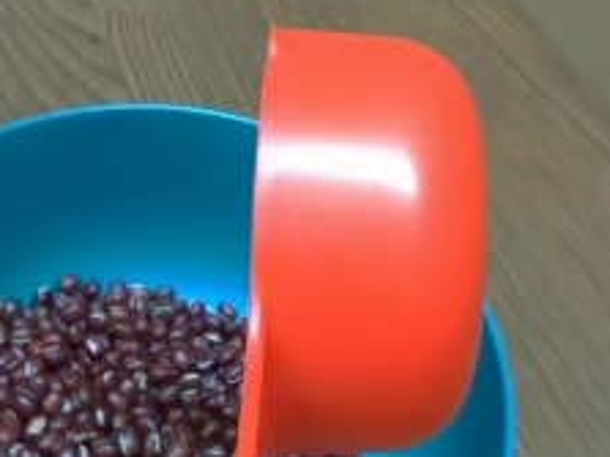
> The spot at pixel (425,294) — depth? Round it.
The spot at pixel (425,294) has a depth from the camera of 11 cm.
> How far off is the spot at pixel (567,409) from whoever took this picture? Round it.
The distance between the camera and the spot at pixel (567,409) comes out to 35 cm.
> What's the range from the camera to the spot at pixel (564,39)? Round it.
The range from the camera to the spot at pixel (564,39) is 52 cm.
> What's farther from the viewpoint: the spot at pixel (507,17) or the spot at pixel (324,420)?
When the spot at pixel (507,17) and the spot at pixel (324,420) are compared by camera distance, the farther is the spot at pixel (507,17).
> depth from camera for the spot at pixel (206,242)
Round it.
Seen from the camera, the spot at pixel (206,242) lies at a depth of 29 cm.
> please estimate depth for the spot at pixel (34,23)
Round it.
From the lens, the spot at pixel (34,23) is about 44 cm away.
